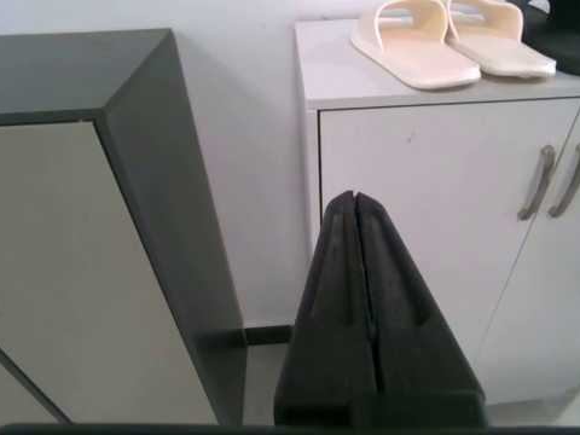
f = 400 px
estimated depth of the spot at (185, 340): 0.41 m
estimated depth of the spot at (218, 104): 0.48 m
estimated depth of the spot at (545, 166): 0.29 m
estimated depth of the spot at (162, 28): 0.43 m
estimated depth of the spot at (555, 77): 0.27 m
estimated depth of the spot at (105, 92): 0.28 m
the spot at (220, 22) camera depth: 0.42 m
